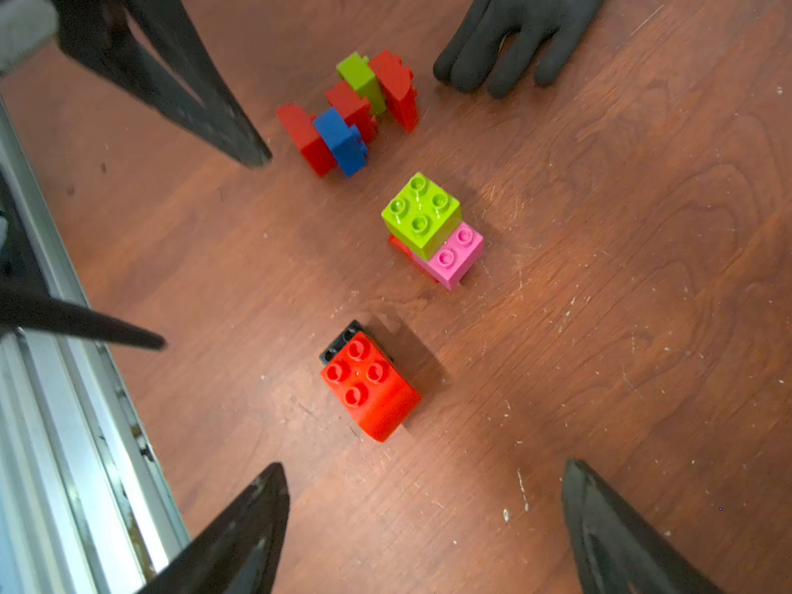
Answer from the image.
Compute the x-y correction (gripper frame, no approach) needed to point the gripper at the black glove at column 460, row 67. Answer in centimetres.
It's 2.1 cm right and 11.6 cm up.
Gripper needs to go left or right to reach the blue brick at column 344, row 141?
Pretty sure it's left.
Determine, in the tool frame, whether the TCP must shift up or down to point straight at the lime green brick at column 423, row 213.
You'd move up.
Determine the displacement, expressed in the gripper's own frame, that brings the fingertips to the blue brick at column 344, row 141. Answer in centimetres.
Shift 6.1 cm left, 7.1 cm up and 19.1 cm forward.
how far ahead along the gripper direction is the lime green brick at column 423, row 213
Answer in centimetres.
Estimated 11.2 cm.
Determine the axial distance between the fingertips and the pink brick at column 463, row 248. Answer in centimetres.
The pink brick at column 463, row 248: 11.5 cm.
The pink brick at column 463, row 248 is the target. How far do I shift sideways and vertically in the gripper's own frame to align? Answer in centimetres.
In the tool frame, pointing the fingers straight at the pink brick at column 463, row 248 calls for a shift of 1.8 cm right and 2.4 cm up.
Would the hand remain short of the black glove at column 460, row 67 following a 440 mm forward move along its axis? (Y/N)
N
